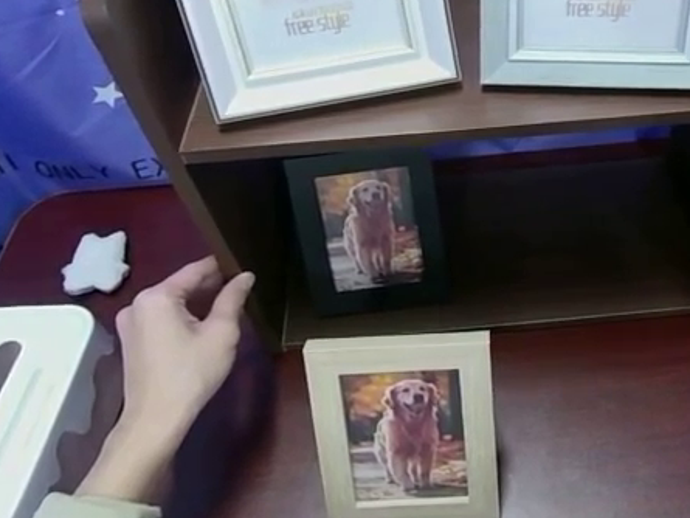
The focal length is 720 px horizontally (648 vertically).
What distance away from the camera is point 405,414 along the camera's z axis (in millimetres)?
497

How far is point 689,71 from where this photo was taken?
0.386 m

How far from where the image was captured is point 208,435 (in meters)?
0.612

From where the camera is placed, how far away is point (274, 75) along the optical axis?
0.432m

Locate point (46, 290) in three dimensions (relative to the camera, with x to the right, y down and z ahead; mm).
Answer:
(-264, 27, 725)

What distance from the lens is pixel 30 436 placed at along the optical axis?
21.50 inches

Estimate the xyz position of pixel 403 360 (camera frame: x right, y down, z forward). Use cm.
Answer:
(3.8, 7.1, 47.7)

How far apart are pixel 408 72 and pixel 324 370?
21.7 centimetres

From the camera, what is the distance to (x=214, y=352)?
1.611ft

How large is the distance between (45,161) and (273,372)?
354 millimetres

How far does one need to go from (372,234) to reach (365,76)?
0.679 feet

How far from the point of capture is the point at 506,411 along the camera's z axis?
574 millimetres

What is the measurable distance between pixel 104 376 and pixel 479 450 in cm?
29.0

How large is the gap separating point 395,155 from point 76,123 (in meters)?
0.325

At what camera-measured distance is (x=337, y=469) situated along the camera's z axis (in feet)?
1.701

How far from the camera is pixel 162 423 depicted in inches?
18.74

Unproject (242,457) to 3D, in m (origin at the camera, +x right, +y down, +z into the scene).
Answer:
(-0.072, 0.162, 0.597)
